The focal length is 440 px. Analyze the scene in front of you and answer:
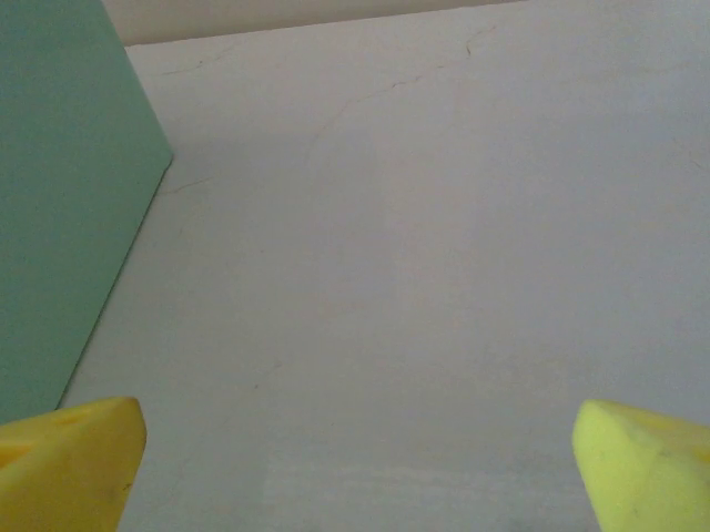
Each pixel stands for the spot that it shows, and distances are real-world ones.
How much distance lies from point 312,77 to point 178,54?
15.8 cm

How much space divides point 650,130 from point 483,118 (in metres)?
0.090

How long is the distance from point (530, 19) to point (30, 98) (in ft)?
1.111

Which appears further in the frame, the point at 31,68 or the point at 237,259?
the point at 237,259

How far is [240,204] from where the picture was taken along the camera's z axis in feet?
0.829

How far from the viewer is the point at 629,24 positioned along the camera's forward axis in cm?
30.8

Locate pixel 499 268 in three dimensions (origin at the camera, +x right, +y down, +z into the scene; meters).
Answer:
(0.066, 0.001, 0.195)

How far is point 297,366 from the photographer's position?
0.181 metres

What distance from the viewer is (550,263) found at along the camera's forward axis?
19.2 centimetres

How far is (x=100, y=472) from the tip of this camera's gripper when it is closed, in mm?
51

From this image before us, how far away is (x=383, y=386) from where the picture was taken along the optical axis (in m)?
0.169

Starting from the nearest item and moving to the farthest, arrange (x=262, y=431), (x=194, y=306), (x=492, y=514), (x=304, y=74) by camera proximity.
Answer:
(x=492, y=514) → (x=262, y=431) → (x=194, y=306) → (x=304, y=74)

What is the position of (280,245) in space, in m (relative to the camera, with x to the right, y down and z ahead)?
(-0.038, -0.011, 0.226)

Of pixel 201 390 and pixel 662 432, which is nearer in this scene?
pixel 662 432

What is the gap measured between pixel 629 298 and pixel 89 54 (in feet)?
0.862

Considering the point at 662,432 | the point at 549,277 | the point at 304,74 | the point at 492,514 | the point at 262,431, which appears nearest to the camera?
the point at 662,432

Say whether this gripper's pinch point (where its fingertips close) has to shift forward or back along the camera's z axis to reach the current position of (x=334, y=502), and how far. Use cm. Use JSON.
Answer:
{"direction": "forward", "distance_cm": 5.3}

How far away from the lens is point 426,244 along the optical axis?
210 millimetres

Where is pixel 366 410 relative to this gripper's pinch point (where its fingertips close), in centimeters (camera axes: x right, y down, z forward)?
(0.4, 2.1, 7.1)

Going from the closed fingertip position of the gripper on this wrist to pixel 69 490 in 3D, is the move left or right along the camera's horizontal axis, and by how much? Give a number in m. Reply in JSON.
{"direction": "left", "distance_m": 0.049}

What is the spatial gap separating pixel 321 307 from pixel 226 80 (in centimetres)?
24.9

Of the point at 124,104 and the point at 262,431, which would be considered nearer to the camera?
the point at 262,431

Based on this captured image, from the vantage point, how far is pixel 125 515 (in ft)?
0.509

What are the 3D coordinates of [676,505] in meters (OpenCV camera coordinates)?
(0.050, 0.037, 0.066)

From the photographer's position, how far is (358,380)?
0.172 metres

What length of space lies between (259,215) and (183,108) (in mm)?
155

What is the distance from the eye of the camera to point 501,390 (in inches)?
6.32
